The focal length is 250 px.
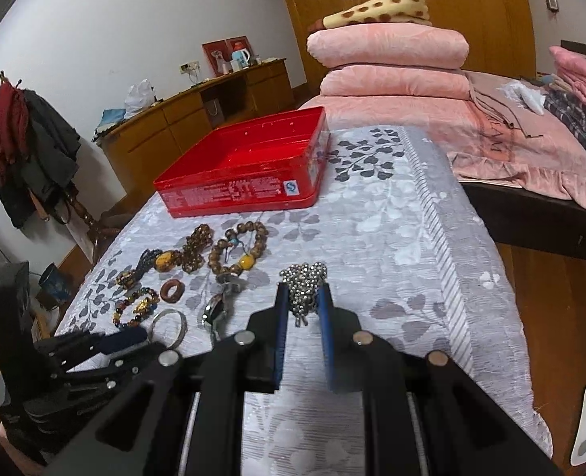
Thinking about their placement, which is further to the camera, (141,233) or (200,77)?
(200,77)

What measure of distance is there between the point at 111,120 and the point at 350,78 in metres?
1.67

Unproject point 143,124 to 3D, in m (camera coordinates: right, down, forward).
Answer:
(-1.033, -0.762, 1.338)

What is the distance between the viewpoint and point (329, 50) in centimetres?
77.4

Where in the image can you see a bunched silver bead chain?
[306, 289]

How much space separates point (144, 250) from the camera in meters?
0.33

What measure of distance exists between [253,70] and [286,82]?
24.36 inches

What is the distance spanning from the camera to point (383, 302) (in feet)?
0.60

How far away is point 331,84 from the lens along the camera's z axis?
88.4cm

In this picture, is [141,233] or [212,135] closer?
[141,233]

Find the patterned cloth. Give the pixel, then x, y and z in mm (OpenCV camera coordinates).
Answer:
(382, 249), at (84, 11, 223)

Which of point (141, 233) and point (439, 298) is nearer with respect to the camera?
point (439, 298)

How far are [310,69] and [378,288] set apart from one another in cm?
431.3

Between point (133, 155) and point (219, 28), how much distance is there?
195.6 centimetres

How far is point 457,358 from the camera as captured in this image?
0.418 ft

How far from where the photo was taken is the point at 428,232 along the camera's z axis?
0.22 meters

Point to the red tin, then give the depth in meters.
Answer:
(242,176), 0.290 meters

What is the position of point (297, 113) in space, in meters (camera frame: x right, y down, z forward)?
(0.006, -0.239, 0.432)

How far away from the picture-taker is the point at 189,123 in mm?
1656

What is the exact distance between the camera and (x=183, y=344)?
198 mm
